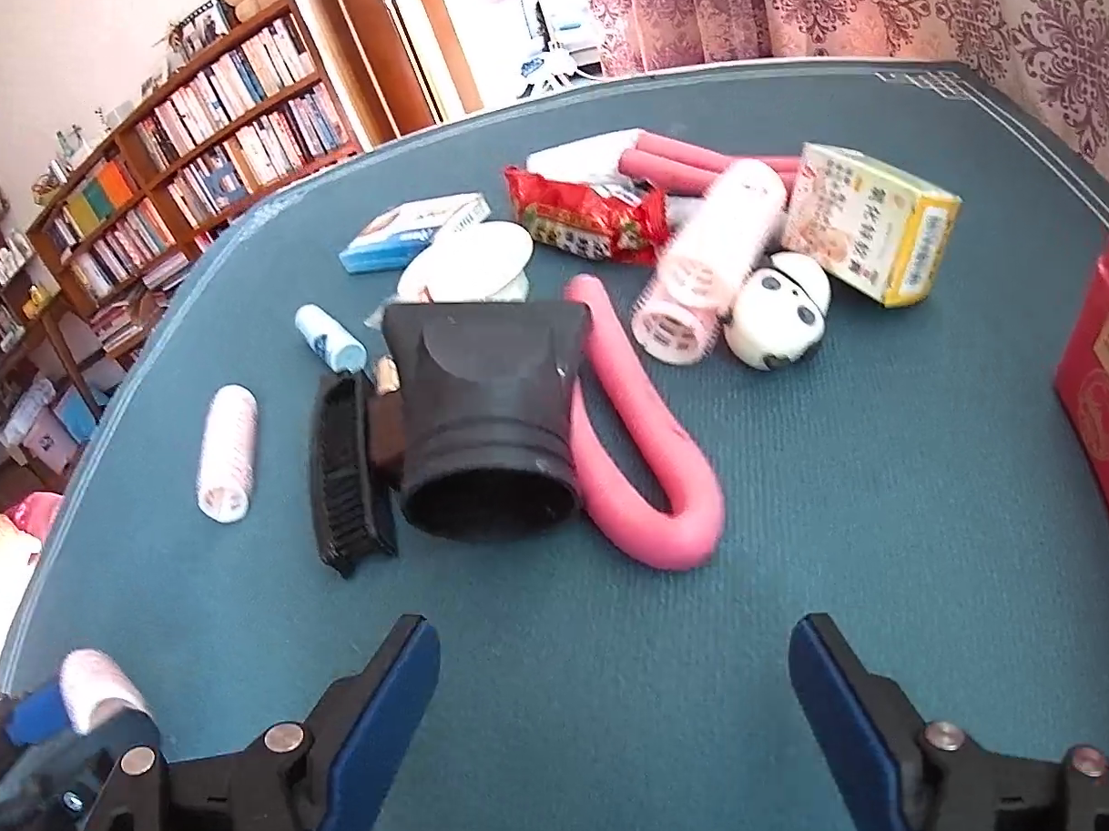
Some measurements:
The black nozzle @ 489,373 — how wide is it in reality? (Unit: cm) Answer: Just about 4.4 cm.
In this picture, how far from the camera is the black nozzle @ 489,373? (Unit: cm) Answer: Approximately 13.7 cm.
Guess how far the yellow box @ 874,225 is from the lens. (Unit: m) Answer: 0.148 m, roughly.
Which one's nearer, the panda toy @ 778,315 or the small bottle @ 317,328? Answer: The nearer one is the panda toy.
